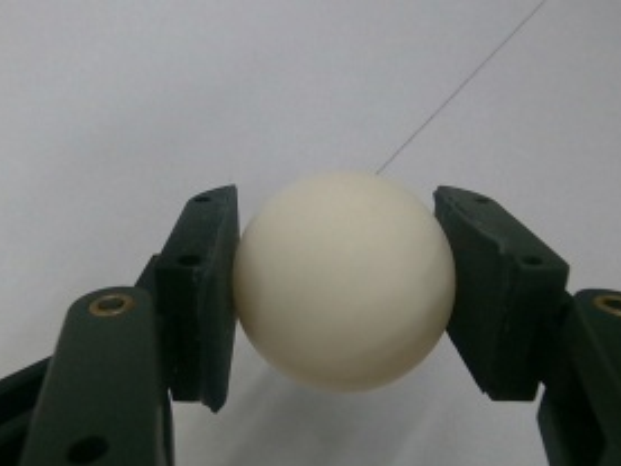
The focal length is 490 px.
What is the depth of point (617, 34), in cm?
19.9
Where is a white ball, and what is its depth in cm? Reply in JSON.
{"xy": [341, 276], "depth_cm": 8.6}
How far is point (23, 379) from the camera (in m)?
0.074
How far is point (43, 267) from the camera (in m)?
0.137
